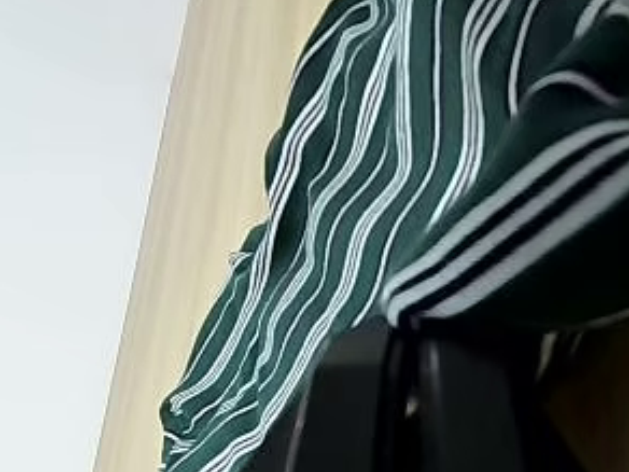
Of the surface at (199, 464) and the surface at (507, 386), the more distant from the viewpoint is the surface at (199, 464).
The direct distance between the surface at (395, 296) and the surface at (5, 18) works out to 27.8 inches.
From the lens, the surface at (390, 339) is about 3.1 inches away.
